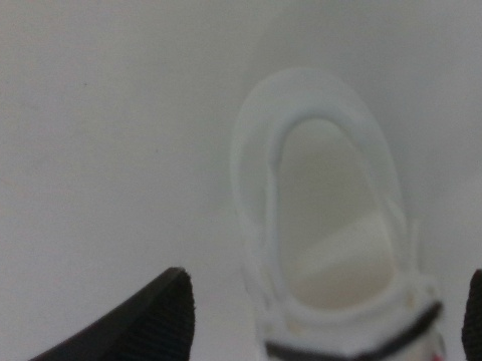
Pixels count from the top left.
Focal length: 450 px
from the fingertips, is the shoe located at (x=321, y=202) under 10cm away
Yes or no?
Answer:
Yes
